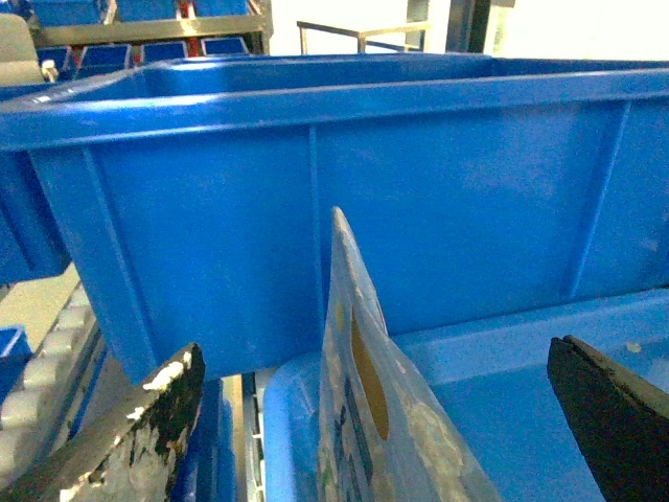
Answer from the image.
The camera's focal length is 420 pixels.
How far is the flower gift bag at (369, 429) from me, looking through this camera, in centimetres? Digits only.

11.9

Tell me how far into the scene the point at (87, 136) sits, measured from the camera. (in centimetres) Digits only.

18.0

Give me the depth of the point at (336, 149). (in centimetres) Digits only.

21.9

